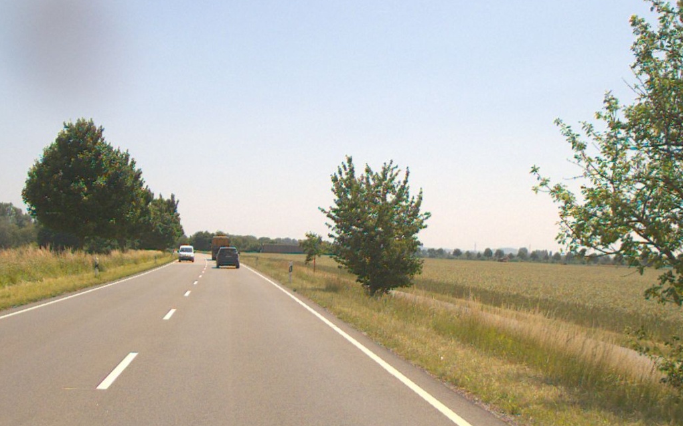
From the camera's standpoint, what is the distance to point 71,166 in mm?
66291

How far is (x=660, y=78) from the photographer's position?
43.6 ft

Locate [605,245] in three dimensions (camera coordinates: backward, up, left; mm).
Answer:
(-14981, -425, -3561)

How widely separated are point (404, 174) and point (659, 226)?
32460 mm

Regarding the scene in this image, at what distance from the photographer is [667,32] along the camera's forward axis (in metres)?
14.4

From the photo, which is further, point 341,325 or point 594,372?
point 341,325

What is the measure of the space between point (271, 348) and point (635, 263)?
628 centimetres

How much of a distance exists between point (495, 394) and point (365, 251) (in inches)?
1323

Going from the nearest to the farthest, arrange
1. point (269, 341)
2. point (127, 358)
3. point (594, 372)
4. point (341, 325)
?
point (594, 372) < point (127, 358) < point (269, 341) < point (341, 325)

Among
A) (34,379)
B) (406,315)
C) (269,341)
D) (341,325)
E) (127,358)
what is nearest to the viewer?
(34,379)

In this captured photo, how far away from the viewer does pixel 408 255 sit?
44.9 meters

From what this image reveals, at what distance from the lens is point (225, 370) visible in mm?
13878

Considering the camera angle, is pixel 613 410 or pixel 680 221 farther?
pixel 680 221

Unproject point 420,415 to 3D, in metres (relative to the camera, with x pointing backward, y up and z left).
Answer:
(-10.26, -1.83, -0.74)

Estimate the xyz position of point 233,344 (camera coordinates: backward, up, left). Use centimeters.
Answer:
(-1757, -206, 177)

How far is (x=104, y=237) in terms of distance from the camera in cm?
6356

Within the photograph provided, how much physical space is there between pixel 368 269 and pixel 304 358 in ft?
98.3

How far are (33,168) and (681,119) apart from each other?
187 ft

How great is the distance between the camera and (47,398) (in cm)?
1093

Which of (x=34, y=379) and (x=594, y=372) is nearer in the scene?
(x=34, y=379)

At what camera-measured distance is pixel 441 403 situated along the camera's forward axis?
36.6 feet

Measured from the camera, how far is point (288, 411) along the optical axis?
10.4 meters

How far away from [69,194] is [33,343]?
45834mm
